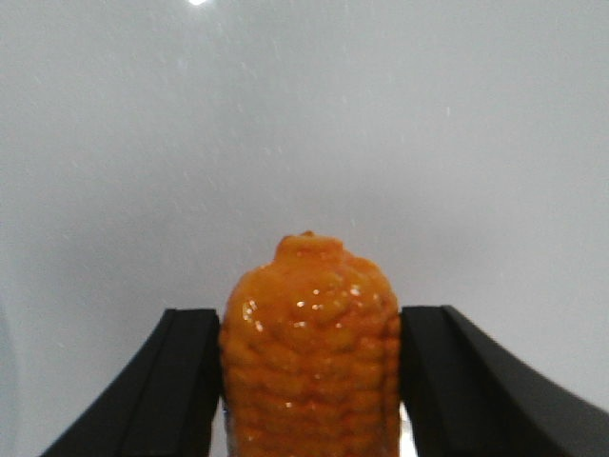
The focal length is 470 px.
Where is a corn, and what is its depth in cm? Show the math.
Location: (309, 333)
Edges: (220, 344), (399, 344)
Size in pixels = 399 − 220 = 179 px
Real size ≈ 4.0 cm
Distance from the camera = focal length × real size ÷ size in pixels = 470 × 4.0 ÷ 179 = 10.5 cm
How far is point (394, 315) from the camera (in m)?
0.109
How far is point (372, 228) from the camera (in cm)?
17.5
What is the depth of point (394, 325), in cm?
10.8
